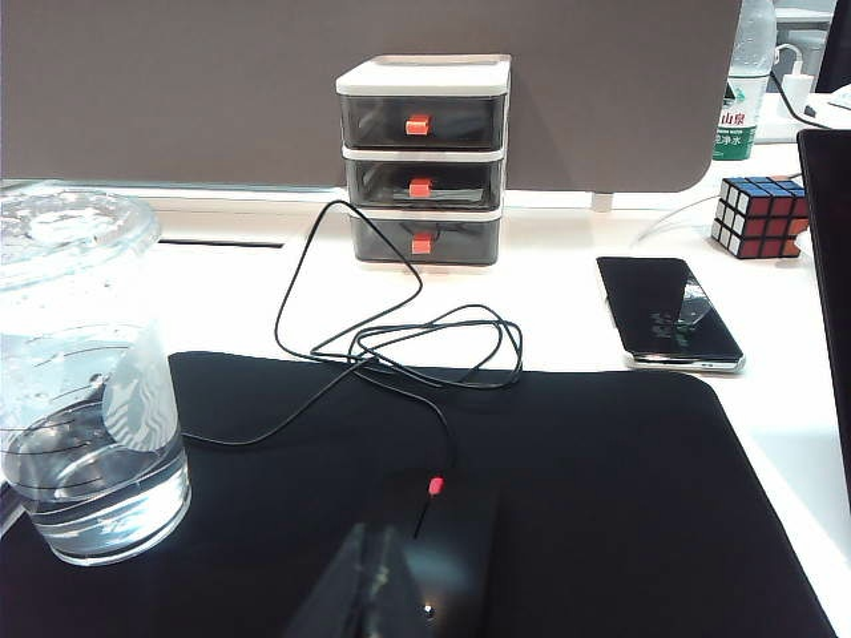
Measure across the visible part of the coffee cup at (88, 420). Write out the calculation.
True span ≈ 16.0 cm
Opposite edges: (59, 187), (106, 563)
Apparent span = √((106 - 59)² + (563 - 187)²) = 379 px
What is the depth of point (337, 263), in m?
0.549
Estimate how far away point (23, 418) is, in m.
0.220
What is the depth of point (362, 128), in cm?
47.7
